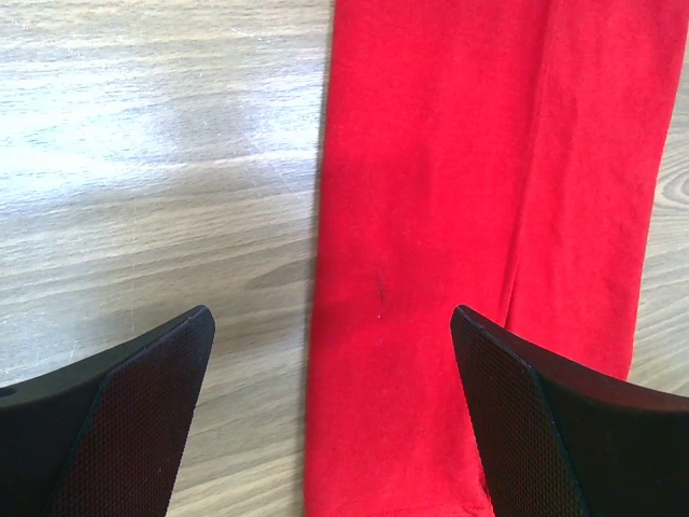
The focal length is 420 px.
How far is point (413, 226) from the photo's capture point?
0.687 feet

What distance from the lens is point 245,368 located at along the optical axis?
19.0cm

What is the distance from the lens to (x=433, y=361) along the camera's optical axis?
22.8cm

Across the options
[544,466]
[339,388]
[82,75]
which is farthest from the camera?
[339,388]

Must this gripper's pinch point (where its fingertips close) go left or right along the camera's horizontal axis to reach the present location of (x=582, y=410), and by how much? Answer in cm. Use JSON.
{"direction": "right", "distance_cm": 4.4}

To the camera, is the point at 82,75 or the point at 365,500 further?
the point at 365,500

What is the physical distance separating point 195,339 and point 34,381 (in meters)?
0.052

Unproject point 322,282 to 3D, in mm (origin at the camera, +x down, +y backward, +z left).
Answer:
(9, -196, 12)

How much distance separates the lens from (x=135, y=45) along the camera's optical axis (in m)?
0.154

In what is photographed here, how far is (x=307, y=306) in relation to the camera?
196 millimetres

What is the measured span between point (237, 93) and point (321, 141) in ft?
0.131

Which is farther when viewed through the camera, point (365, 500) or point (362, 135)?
point (365, 500)

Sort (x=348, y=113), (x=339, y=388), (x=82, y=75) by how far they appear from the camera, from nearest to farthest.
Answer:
(x=82, y=75) → (x=348, y=113) → (x=339, y=388)

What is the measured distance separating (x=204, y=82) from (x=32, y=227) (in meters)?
0.083

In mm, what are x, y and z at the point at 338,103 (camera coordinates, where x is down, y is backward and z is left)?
(-70, -185, 4)

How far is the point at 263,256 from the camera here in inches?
7.27

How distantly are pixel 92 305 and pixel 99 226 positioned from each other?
0.101 ft

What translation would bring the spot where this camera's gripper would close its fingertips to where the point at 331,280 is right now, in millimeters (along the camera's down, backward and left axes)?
(-11, -48, 1)

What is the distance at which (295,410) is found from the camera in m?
0.203

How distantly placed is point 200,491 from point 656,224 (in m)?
0.317

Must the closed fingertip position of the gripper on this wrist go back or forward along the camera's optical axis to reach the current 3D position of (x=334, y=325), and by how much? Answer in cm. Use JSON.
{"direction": "forward", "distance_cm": 5.3}

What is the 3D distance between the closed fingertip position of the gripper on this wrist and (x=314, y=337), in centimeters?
5.4

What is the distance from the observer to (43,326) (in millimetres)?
158

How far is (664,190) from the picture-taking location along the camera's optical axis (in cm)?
27.8

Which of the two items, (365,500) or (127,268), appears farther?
(365,500)

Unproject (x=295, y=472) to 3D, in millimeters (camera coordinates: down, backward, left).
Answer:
(104, -209, 26)

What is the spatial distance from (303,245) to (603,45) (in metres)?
0.206
